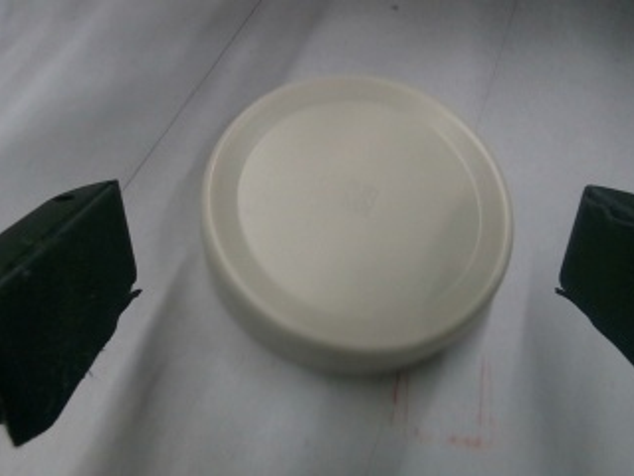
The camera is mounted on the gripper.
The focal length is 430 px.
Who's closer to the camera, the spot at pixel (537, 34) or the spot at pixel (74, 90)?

The spot at pixel (74, 90)

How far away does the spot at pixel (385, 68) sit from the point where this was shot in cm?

15.9cm

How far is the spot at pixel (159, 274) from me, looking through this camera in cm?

11.9cm

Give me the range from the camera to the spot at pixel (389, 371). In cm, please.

11.3cm

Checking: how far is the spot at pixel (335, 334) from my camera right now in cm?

9.9cm

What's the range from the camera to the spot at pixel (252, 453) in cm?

10.4cm

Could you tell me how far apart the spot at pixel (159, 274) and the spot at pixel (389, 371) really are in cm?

6.8cm

